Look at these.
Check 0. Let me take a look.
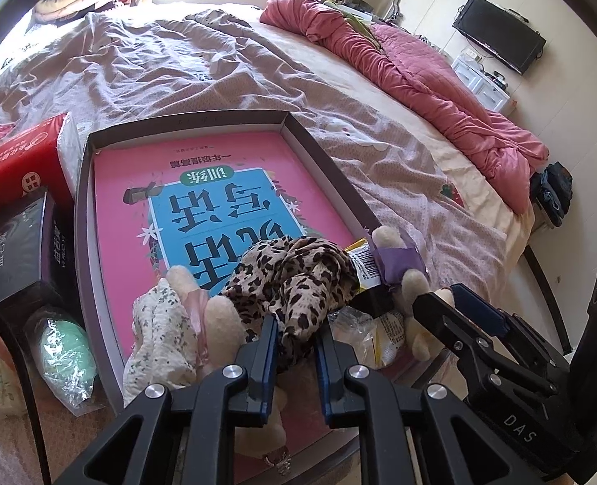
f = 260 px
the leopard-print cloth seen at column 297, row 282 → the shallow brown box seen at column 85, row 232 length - 15.0 cm
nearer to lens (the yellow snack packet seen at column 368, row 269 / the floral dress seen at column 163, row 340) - The floral dress
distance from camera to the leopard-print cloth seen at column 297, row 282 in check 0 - 11.0 cm
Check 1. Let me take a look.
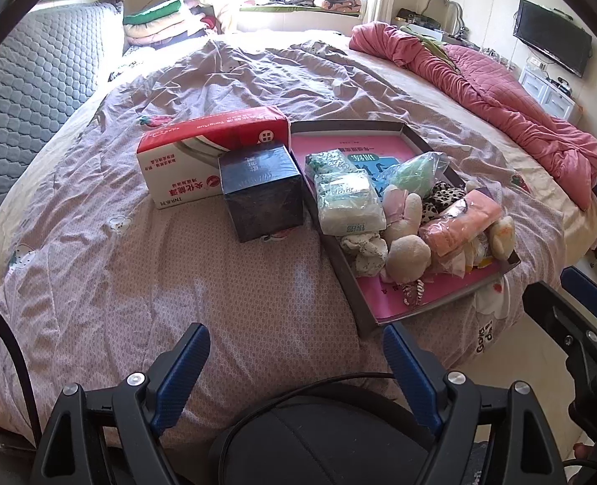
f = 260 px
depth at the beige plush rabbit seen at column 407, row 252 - 20.2 cm
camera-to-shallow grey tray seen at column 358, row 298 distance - 20.1 cm
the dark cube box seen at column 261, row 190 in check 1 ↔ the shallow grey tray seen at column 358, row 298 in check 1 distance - 12.8 cm
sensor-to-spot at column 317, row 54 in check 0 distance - 65.6 cm
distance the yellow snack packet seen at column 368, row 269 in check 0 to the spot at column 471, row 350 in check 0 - 9.5 cm
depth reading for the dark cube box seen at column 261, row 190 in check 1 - 23.0 cm
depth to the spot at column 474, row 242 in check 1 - 23.6 cm
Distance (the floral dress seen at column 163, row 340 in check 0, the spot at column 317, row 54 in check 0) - 86.8 cm
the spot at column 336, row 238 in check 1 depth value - 22.0 cm
